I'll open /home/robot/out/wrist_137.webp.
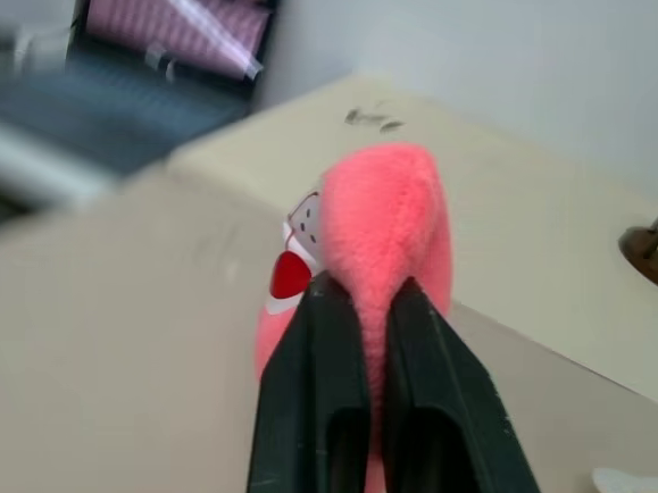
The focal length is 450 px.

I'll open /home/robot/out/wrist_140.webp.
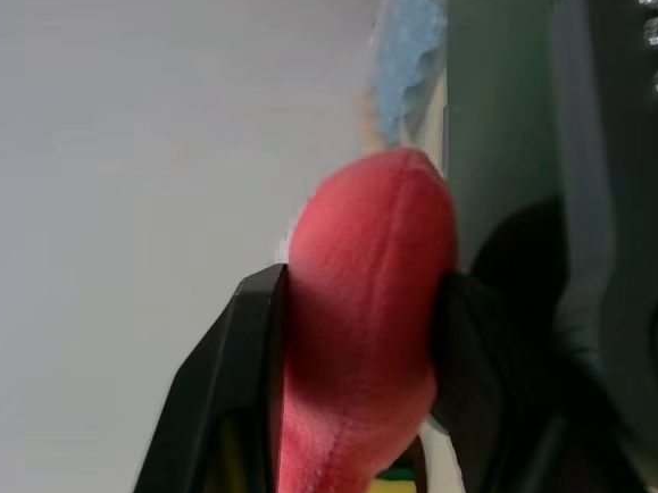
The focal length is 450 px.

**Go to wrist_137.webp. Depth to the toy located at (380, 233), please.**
8.2 cm

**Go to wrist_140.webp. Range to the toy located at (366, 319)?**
7.9 cm

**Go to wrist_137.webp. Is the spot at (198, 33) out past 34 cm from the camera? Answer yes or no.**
yes

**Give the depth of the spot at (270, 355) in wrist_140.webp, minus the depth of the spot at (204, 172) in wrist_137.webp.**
-29.2 cm

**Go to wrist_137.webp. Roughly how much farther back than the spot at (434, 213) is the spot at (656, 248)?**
31.2 cm

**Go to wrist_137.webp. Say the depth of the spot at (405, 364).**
6.6 cm

